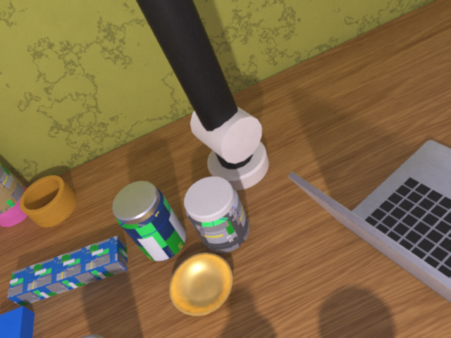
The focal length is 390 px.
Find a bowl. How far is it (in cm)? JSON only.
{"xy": [201, 284], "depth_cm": 59.5}
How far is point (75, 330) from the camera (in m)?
0.61
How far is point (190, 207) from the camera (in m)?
0.57
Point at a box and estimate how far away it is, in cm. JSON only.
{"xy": [68, 271], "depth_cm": 63.7}
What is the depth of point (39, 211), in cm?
73.4
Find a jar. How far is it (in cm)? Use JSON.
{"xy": [217, 214], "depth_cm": 55.2}
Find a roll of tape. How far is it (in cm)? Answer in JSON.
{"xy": [44, 193], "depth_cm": 81.2}
